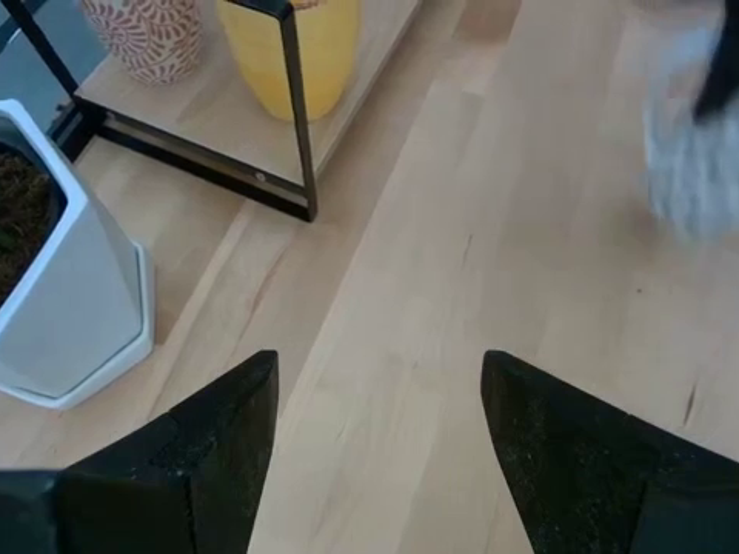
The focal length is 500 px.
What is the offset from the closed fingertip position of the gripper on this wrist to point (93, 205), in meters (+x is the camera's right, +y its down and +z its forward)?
(-0.130, -0.053, 0.111)

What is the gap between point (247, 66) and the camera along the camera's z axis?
30.2 cm

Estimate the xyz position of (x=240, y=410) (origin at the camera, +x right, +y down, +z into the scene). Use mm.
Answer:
(-20, 20, 75)

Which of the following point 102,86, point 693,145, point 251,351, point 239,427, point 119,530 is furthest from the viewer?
point 102,86

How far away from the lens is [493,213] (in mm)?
385

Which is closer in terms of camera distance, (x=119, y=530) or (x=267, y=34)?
(x=119, y=530)

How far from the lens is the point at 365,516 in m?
0.294

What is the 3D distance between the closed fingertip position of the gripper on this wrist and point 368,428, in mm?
219

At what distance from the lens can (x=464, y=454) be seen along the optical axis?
1.023 feet

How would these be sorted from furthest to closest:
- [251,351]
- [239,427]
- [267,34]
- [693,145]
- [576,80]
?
[576,80] > [251,351] > [693,145] > [267,34] > [239,427]

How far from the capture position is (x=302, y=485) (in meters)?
0.299

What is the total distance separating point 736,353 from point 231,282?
1.137ft

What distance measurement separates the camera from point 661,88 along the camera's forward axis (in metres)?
0.443

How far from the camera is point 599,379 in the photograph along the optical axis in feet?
1.103

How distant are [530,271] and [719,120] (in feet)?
0.459

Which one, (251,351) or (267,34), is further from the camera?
(251,351)

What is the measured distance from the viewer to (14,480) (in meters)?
0.033

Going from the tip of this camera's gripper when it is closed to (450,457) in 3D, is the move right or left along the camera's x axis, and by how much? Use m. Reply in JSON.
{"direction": "right", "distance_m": 0.048}

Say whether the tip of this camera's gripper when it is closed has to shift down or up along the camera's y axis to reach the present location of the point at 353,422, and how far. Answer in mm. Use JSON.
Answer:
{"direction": "down", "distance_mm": 73}

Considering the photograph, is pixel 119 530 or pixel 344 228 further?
pixel 344 228

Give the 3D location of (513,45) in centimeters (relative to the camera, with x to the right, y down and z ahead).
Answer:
(12.8, -20.8, 45.8)

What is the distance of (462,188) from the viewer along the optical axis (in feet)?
1.288

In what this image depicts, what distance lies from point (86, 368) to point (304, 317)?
13.9 cm

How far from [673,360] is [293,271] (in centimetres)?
26.4

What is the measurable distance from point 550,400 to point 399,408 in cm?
24.9

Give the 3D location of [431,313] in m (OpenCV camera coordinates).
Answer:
(0.042, 0.025, 0.349)

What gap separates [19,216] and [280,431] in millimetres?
190
